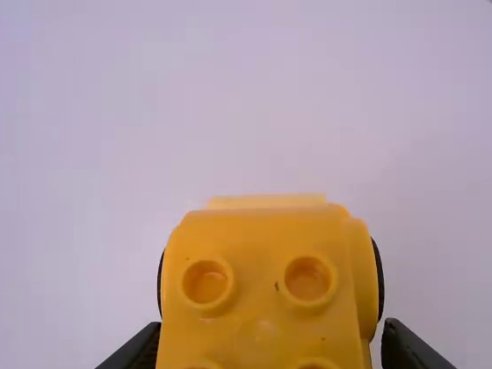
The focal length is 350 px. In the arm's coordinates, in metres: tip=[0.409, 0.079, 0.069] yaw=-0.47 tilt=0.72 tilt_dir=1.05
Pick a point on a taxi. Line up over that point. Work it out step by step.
Taxi: at (256, 290)
Going straight down, the gripper lands at: (273, 341)
Error right in the image ≈ -0.005 m
Error up in the image ≈ 0.012 m
Image right, in the arm's axes = (cos(yaw), sin(yaw)) = (cos(-0.47), sin(-0.47)) = (0.892, -0.453)
Image up, in the arm's axes = (-sin(yaw), cos(yaw)) = (0.453, 0.892)
Move = error right × image right + error up × image up = -0.005 × (0.892, -0.453) + 0.012 × (0.453, 0.892) = (0.001, 0.013) m
Target = tip + move = (0.409, 0.079) + (0.001, 0.013) = (0.410, 0.092) m
Distance to move = √(0.001² + 0.013²) = 0.013 m
Lined up before the move (within 0.02 m)? 0.013 < 0.02, so yes
